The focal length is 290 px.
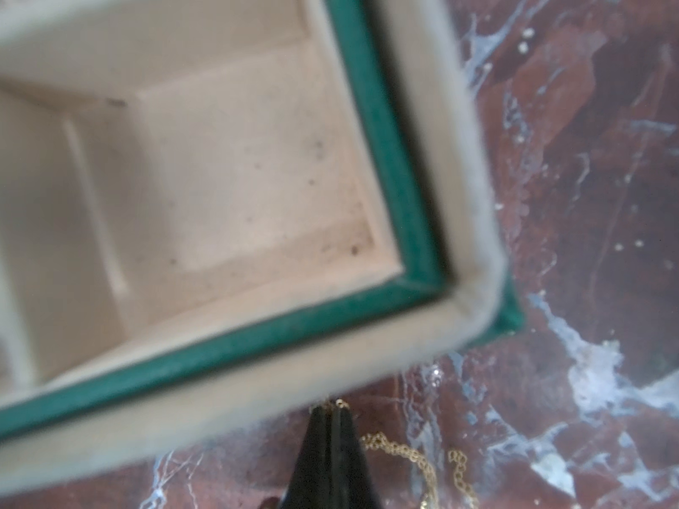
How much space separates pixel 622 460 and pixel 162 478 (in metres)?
0.16

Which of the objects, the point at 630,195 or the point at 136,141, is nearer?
the point at 136,141

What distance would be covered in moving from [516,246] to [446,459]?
7.0 cm

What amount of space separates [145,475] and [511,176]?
0.16 metres

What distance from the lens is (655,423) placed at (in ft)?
0.31

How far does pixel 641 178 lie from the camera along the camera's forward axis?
8.7cm

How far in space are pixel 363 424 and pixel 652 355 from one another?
9.3 cm

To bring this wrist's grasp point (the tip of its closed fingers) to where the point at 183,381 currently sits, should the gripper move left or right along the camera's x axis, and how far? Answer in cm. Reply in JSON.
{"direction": "left", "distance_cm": 1.6}

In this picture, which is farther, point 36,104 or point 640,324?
point 640,324

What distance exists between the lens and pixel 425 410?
9.6cm

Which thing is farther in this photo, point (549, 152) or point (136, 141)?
point (549, 152)

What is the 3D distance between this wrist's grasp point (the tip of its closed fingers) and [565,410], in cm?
7.6

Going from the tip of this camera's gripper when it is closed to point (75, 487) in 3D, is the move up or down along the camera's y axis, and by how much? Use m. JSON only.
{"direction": "down", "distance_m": 0.030}

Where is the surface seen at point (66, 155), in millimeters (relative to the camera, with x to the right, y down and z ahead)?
(-44, -15, 44)

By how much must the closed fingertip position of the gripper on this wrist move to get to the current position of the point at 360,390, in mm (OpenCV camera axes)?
(10, -9, 2)

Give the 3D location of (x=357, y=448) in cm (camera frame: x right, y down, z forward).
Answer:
(0.5, 4.7, 7.4)

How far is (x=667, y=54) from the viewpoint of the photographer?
8.4cm

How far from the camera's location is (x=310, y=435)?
0.259 ft

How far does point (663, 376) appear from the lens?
9.3cm

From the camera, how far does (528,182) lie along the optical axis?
3.48 inches

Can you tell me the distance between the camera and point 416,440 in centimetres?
9.7

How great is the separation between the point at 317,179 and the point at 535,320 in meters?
0.08

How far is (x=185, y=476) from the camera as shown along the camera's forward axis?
0.333 ft

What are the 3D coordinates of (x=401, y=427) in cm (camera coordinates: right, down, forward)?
(2.1, 5.5, 9.7)
